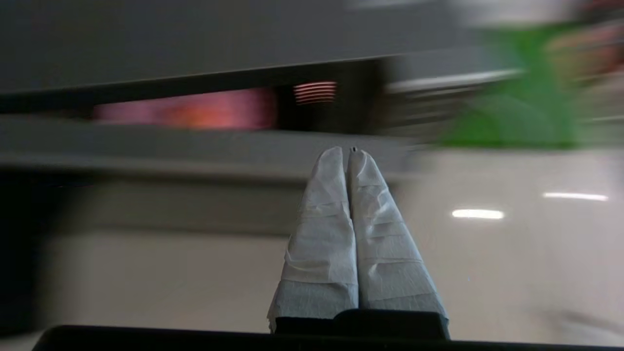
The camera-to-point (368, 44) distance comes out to 271 millimeters.
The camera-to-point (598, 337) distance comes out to 460 millimeters.
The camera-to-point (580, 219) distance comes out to 530 millimeters.
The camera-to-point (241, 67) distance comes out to 254 millimeters.
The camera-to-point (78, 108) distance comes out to 246 millimeters.
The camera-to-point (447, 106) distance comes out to 289 millimeters.
